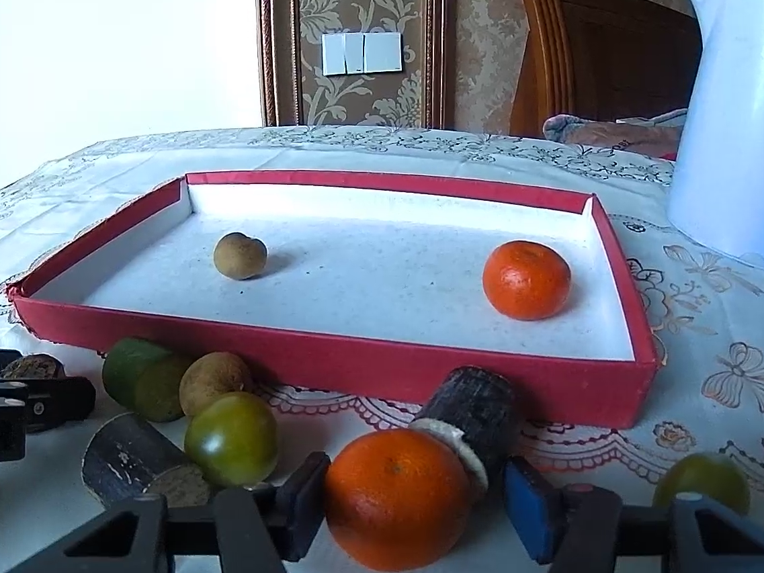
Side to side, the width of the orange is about 44 mm.
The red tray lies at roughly 184 mm from the camera.
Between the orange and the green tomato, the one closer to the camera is the green tomato.
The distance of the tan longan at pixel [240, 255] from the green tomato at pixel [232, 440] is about 148 mm.
